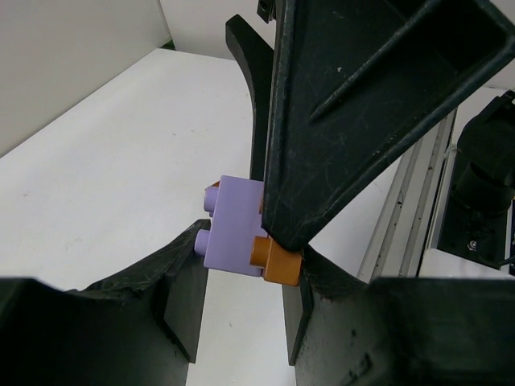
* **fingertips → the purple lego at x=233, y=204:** 4.7 centimeters.
